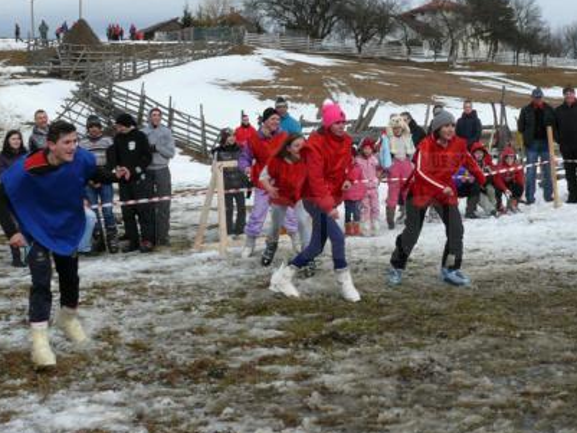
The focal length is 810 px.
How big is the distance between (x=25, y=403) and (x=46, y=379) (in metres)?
0.53

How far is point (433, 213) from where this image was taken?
1454 cm

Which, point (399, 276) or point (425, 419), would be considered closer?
point (425, 419)

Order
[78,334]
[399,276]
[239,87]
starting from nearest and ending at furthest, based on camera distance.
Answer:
[78,334]
[399,276]
[239,87]

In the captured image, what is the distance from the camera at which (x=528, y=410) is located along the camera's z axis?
4.92 m

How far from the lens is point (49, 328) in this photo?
7.56m

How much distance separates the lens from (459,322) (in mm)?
7076

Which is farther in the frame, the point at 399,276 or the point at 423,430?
the point at 399,276

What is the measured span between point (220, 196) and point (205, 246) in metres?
0.81

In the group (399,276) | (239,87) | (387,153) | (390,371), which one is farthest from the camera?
(239,87)

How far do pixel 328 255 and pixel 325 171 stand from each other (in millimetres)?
2535

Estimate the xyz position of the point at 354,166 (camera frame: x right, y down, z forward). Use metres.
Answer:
(1.08, -0.82, 13.24)

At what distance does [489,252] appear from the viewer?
35.1 feet

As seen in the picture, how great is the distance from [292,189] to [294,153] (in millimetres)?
623

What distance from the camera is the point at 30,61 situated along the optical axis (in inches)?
1700

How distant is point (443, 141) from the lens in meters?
8.50

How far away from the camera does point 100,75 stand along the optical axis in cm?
3862

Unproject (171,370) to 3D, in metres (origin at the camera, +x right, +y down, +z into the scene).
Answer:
(-0.85, 1.14, 6.12)

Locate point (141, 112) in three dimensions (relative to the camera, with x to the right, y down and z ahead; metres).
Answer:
(-5.50, -3.91, 31.20)

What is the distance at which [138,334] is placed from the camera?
721 centimetres

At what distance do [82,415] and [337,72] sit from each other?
5086 centimetres

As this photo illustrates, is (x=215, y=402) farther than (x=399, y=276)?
No

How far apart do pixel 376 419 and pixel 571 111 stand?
1073 cm
